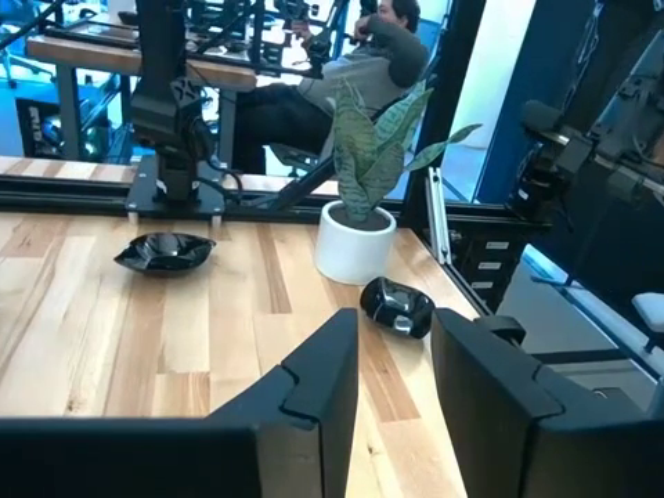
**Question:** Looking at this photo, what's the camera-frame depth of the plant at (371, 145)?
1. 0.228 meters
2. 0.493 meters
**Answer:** 2.

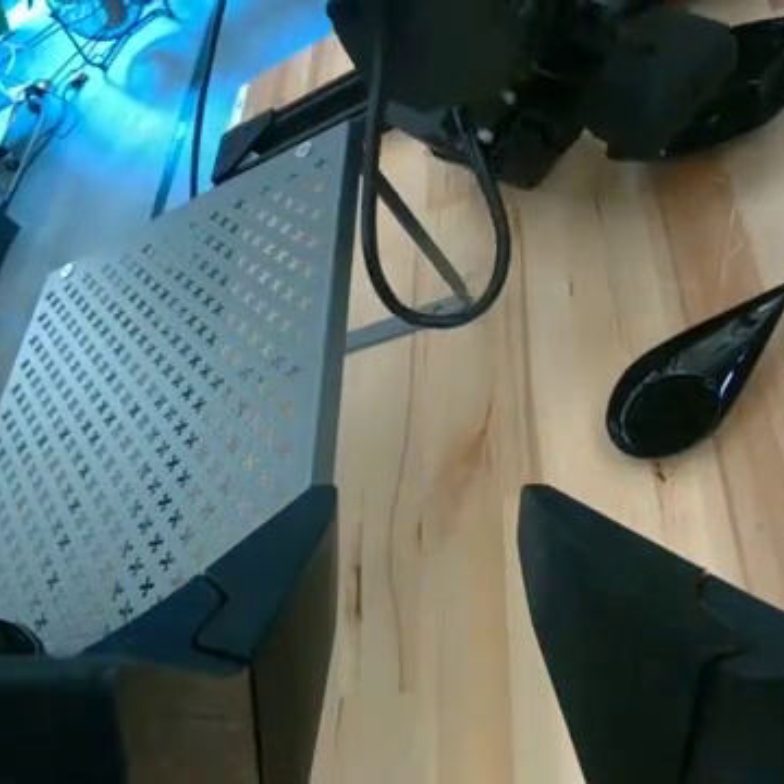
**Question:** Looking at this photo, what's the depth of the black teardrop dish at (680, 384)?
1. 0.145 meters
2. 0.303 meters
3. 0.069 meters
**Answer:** 2.

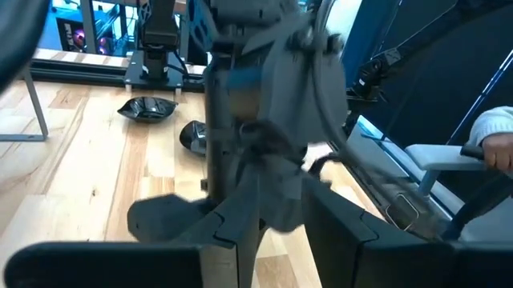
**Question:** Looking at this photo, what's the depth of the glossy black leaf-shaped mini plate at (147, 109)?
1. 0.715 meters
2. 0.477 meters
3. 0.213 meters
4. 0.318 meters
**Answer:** 2.

